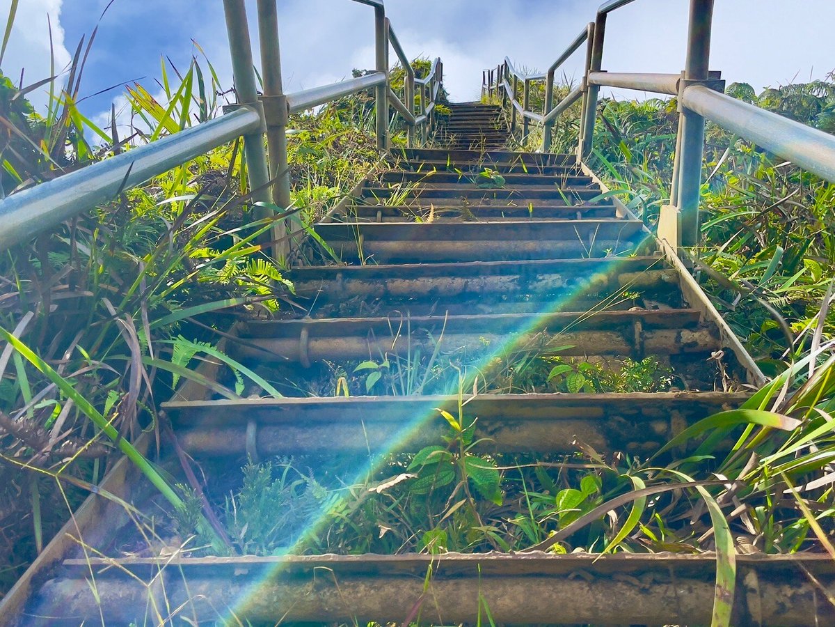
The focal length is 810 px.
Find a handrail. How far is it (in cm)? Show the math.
Pixel: (548, 76)
Opposite edges: (512, 107), (593, 30)
Size in pixels = sqrt((593 - 512)^2 + (107 - 30)^2) = 112 px
Real size: about 54.1 cm
Distance from the camera = focal length * real size / size in pixels = 810 * 54.1 / 112 = 391.3 cm
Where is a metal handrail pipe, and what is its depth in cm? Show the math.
Pixel: (332, 91)
Opposite edges: (288, 104), (385, 76)
Size in pixels = sqrt((385 - 288)^2 + (104 - 76)^2) = 101 px
Real size: about 27.3 cm
Distance from the camera = focal length * real size / size in pixels = 810 * 27.3 / 101 = 218.9 cm
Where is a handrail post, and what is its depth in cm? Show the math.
Pixel: (591, 88)
Opposite edges: (584, 157), (601, 13)
Size in pixels = sqrt((601 - 584)^2 + (157 - 13)^2) = 145 px
Real size: about 51.8 cm
Distance from the camera = focal length * real size / size in pixels = 810 * 51.8 / 145 = 289.4 cm
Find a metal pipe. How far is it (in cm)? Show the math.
Pixel: (384, 70)
Opposite edges: (380, 3), (383, 150)
Size in pixels = sqrt((383 - 380)^2 + (150 - 3)^2) = 147 px
Real size: about 56.5 cm
Distance from the camera = focal length * real size / size in pixels = 810 * 56.5 / 147 = 311.3 cm
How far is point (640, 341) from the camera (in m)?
1.63
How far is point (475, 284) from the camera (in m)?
1.85
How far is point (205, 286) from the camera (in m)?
1.58
